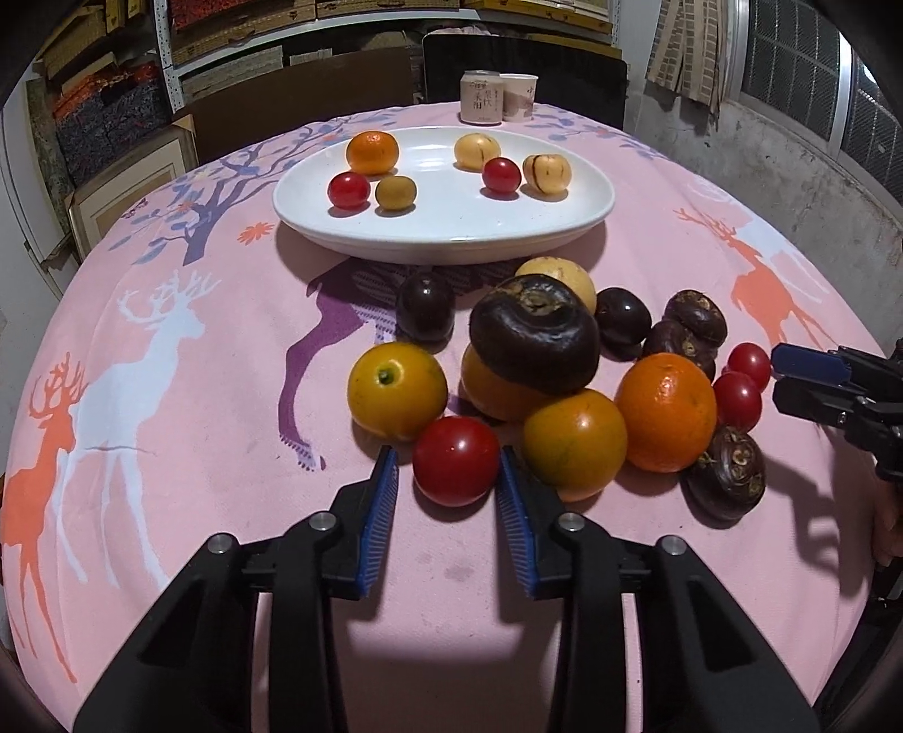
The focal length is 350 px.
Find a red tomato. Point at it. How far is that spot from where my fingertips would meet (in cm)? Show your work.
Where the fingertips would meet: at (445, 461), depth ≈ 13.1 cm
Red tomato: at (456, 460), depth ≈ 10.3 cm
Forward = object depth - fingertip depth = 10.3 - 13.1 = -2.8 cm
Right of the fingertips ≈ 0.3 cm
Down from the fingertips ≈ -0.8 cm
Distance = √(forward² + right² + down²) = √((-2.8)² + 0.3² + (-0.8)²) = 2.9 cm
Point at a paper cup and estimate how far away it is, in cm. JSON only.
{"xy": [520, 96], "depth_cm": 41.2}
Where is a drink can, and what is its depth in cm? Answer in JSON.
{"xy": [480, 96], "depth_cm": 39.0}
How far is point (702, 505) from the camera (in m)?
0.11
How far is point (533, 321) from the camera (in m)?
0.10
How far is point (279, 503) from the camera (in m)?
0.12
